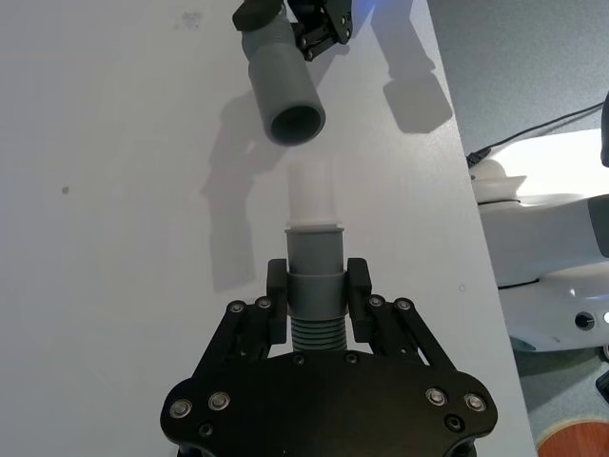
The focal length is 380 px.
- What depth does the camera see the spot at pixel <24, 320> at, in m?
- The spot at pixel <24, 320> sits about 0.267 m away.
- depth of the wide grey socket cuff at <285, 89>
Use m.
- Maybe 0.162 m.
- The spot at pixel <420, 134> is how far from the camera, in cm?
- It's 29.4 cm away.
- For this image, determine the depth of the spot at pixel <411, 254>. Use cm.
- It's roughly 27.9 cm from the lens.
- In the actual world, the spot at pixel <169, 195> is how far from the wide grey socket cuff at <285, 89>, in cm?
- Looks like 15.4 cm.
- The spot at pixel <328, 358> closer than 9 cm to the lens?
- no
